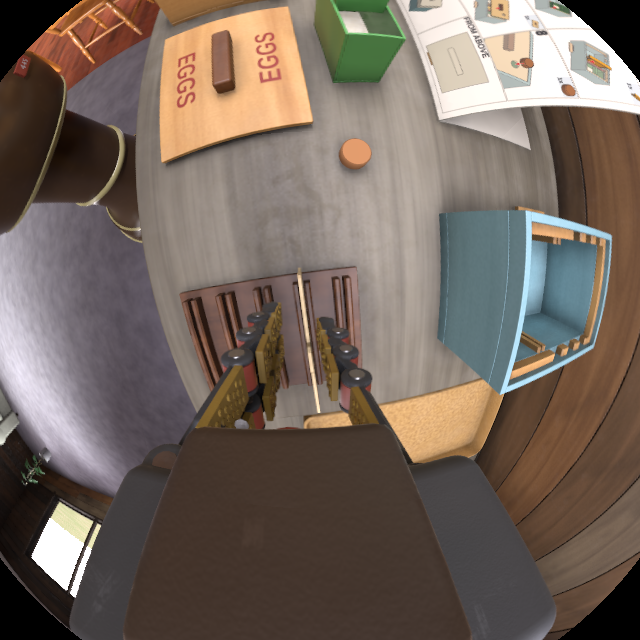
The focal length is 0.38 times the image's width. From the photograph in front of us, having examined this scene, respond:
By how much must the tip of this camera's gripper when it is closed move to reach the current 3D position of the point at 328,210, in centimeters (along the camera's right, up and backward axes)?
(2.3, 13.1, -7.2)

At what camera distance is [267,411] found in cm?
11.8

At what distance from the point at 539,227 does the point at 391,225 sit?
16.0cm

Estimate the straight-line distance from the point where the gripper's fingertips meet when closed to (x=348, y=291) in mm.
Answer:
99

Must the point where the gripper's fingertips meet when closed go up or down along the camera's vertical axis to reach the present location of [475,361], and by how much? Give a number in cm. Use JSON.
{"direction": "down", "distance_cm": 3.1}

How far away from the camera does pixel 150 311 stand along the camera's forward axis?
3.352ft

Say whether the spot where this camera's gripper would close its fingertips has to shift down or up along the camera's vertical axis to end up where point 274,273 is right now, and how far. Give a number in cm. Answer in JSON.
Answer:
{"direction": "up", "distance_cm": 6.5}

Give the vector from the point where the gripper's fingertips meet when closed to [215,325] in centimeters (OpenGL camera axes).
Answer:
(-10.9, 0.7, -9.7)

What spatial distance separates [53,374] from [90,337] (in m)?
0.891

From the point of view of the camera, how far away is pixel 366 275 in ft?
0.877

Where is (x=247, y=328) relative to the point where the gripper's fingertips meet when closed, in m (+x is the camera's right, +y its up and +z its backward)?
(-0.025, 0.009, 0.041)

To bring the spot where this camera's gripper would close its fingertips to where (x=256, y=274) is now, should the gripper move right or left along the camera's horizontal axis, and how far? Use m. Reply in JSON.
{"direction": "left", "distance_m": 0.056}

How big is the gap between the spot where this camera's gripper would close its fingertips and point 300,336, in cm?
9.3

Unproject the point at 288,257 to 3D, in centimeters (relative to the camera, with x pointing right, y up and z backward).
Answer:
(-3.4, 6.8, -25.4)

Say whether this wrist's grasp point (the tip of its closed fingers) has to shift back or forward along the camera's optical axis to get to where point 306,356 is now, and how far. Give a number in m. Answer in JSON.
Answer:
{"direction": "forward", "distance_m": 0.100}

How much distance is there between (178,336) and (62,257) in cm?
157.8

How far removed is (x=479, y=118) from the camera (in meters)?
0.195

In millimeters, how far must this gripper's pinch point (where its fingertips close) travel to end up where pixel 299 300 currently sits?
84

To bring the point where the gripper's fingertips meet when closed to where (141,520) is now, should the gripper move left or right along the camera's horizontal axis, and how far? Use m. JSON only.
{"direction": "left", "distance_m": 0.021}

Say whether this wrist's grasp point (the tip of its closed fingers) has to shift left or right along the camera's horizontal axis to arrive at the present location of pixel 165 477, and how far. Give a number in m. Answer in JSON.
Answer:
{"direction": "left", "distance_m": 0.021}
